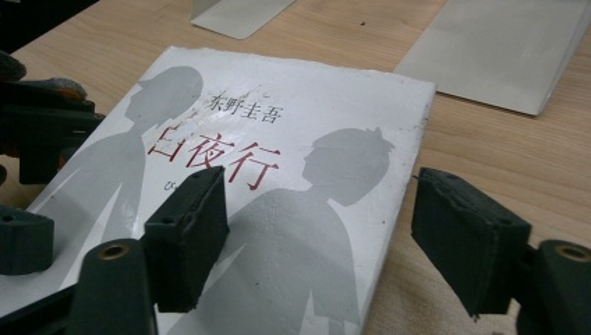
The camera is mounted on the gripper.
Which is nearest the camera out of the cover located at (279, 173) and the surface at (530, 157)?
the cover located at (279, 173)
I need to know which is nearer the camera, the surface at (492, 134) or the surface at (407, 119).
the surface at (407, 119)
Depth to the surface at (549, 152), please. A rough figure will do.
approx. 14 centimeters
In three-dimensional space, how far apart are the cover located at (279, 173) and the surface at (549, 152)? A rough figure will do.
approx. 13 centimeters
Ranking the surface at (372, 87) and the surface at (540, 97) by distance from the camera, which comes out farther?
the surface at (540, 97)
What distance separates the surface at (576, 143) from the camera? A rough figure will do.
approx. 14 centimeters
